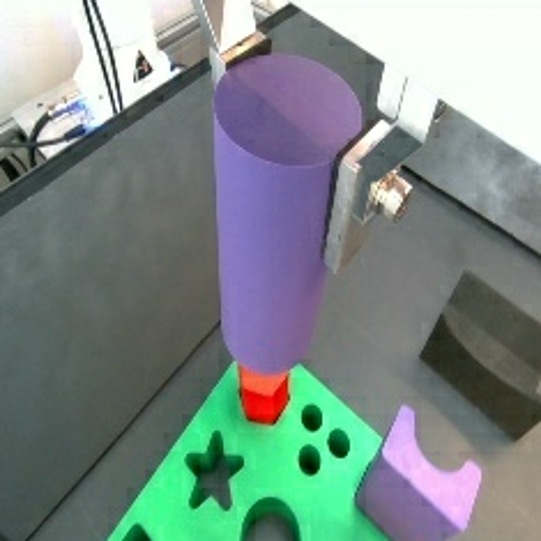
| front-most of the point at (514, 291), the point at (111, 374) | point at (111, 374) |
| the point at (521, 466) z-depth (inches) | 15.3 |
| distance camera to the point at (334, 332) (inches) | 18.4 |
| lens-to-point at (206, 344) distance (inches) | 18.0 |
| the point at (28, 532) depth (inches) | 13.8 |
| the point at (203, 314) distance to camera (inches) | 18.0 |
